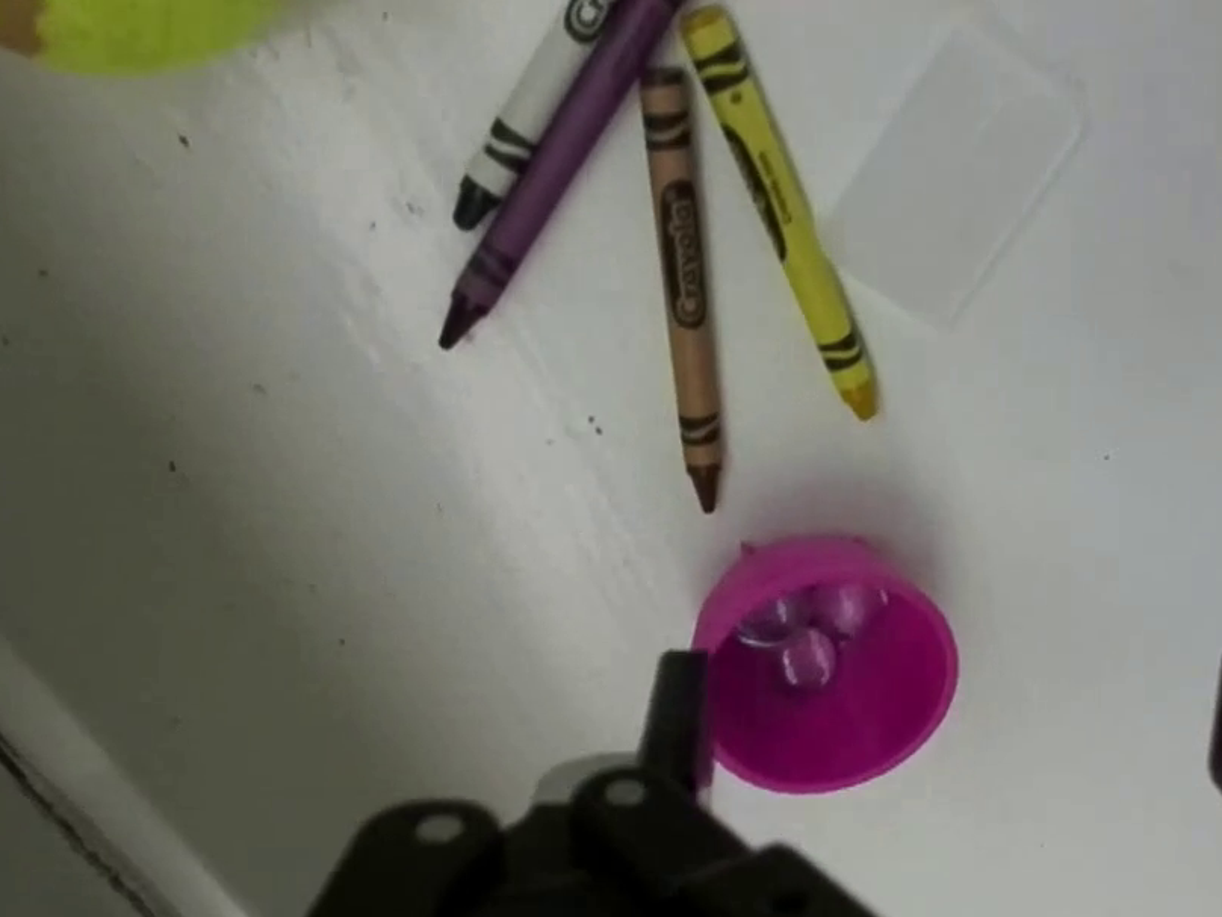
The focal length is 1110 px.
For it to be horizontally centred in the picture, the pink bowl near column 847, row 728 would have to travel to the left.
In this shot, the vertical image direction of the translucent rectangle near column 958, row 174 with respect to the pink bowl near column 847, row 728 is up.
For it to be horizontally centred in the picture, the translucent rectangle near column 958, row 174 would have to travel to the left.
